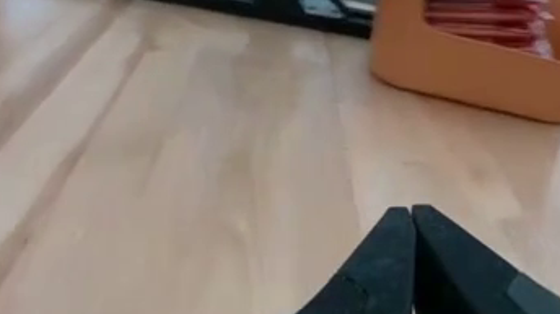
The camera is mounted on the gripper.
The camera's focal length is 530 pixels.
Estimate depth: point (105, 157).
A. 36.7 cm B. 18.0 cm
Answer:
A
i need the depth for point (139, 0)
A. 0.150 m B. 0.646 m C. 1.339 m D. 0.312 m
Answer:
B
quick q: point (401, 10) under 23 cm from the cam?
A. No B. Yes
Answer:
A
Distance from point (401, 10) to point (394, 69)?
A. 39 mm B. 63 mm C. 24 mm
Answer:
B
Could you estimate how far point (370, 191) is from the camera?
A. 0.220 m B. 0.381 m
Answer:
B
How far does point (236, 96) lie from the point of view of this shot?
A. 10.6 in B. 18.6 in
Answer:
B
